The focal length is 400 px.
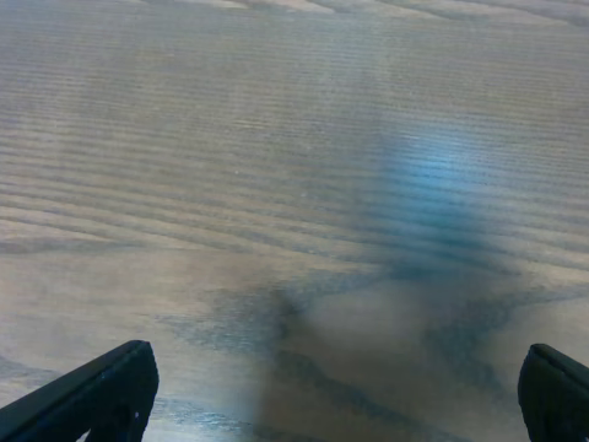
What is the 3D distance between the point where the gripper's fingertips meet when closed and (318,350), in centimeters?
8.2

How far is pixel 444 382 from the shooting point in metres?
0.162

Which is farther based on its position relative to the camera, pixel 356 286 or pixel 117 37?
pixel 117 37

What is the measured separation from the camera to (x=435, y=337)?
170mm

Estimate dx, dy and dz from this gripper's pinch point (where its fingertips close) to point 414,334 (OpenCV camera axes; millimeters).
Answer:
(44, 16, 77)

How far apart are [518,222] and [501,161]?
0.121 ft

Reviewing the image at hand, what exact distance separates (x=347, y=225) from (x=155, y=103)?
0.455 ft

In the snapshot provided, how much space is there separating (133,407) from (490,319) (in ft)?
0.482

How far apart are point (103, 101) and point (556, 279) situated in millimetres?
267

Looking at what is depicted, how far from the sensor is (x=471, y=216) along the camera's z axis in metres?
0.193

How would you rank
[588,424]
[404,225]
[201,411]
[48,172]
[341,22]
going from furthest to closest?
[341,22] → [48,172] → [404,225] → [201,411] → [588,424]

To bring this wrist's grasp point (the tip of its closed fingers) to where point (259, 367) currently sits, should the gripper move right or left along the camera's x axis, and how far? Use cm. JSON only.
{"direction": "left", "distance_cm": 2.3}

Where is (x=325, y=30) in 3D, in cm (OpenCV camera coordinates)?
(2.1, -12.6, 26.1)

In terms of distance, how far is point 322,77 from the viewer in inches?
9.55

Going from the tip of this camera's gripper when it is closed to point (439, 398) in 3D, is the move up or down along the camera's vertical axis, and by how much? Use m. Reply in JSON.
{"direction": "down", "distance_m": 0.040}

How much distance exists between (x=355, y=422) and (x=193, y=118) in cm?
18.1

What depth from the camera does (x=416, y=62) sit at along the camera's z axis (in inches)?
9.51

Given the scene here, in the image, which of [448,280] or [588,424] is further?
[448,280]

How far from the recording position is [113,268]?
201mm

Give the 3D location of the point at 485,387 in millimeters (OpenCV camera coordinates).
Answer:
(80, 70, 159)

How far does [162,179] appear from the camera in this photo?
22.1 centimetres

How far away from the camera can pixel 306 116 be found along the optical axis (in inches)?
9.08

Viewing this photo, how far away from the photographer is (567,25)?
0.245 meters

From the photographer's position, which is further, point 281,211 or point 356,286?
point 281,211

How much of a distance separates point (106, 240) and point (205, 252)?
0.051m

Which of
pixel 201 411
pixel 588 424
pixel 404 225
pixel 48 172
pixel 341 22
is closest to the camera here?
pixel 588 424

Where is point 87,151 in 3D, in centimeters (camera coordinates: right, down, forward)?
(-11.4, -3.9, 23.4)
